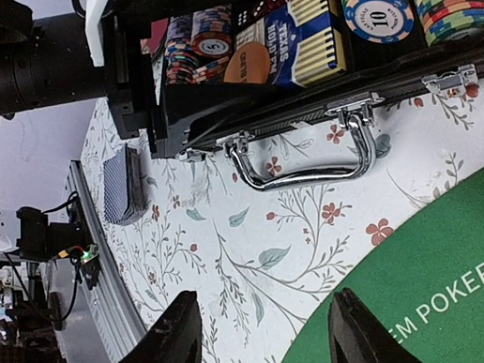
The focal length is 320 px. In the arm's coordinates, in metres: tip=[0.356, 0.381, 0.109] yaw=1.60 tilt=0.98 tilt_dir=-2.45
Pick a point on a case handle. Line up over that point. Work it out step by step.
Case handle: pixel (355, 121)
Where the gripper would land: (382, 266)
Offset right in the picture: about 0.001 m
Offset up in the picture: about 0.079 m
Picture right, in the arm's axes = (cos(yaw), sin(yaw)) = (cos(1.60), sin(1.60)) = (-0.029, 1.000)
Picture up, in the arm's axes = (-sin(yaw), cos(yaw)) = (-1.000, -0.029)
Move = offset right * picture right + offset up * picture up = 0.001 * (-0.029, 1.000) + 0.079 * (-1.000, -0.029) = (-0.079, -0.001) m
Target = tip + move = (0.356, 0.381) + (-0.079, -0.001) = (0.277, 0.380) m
Distance to move = sqrt((-0.079)^2 + (-0.001)^2) = 0.079 m
Lined up to begin with (within 0.02 m)? 0.079 >= 0.02, so no
